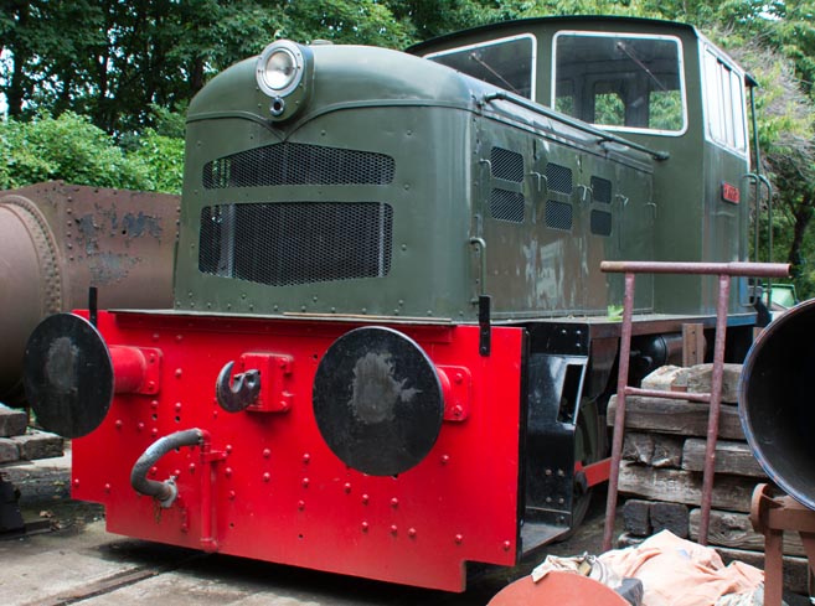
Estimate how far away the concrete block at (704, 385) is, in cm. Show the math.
Endpoints: (686, 383), (739, 383)
Actual size ≈ 21.5 cm
Apparent size = 739 - 686 = 53 px
Focal length ≈ 950 px
Depth = focal length × actual size / apparent size = 950 × 21.5 / 53 = 385.4 cm
